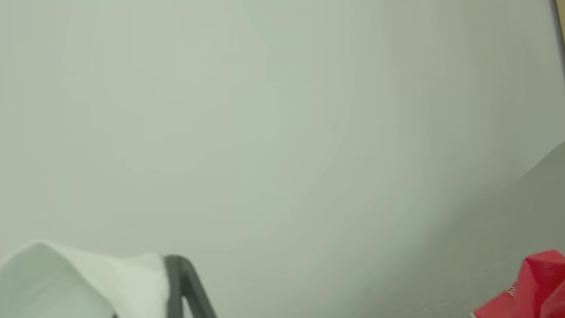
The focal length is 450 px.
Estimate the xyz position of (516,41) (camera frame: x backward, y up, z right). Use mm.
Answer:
(-1677, 369, 724)

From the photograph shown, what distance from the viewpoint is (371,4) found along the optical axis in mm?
1181

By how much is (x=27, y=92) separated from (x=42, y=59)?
0.06m

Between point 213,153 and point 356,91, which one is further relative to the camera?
point 356,91

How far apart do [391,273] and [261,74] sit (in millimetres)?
582

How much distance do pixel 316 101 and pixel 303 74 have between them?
65mm

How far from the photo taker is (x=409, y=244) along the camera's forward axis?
1.21m

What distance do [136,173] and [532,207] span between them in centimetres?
75.8

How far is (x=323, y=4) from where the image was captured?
107.5 centimetres

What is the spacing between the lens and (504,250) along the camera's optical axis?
834 mm

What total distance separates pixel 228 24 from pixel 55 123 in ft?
1.30

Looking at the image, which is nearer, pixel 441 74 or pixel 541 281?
pixel 541 281

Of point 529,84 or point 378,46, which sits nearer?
point 378,46

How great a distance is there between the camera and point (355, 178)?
110.3 centimetres

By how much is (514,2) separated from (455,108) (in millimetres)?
522

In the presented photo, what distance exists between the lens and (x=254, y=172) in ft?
3.00

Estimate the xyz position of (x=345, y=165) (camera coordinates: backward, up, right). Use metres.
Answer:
(-1.086, -0.018, 0.135)

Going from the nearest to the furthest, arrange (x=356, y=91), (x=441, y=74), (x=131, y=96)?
(x=131, y=96) → (x=356, y=91) → (x=441, y=74)

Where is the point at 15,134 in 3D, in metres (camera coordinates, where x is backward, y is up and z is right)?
(-0.612, 0.043, -0.397)

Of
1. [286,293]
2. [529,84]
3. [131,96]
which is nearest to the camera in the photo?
[131,96]

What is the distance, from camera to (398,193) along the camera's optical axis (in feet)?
3.94

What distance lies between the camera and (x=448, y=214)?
1.33 metres

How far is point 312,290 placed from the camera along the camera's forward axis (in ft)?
3.23
